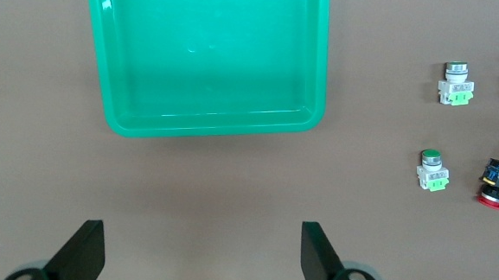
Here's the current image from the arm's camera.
What's the remaining forward stroke to the tray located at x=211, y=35?
(A) 13.8 inches (B) 21.1 inches
A
In the tool frame, what's the up-or-down component of the offset to the tray from the tool axis?
(A) 5.2 inches down (B) 5.2 inches up
B
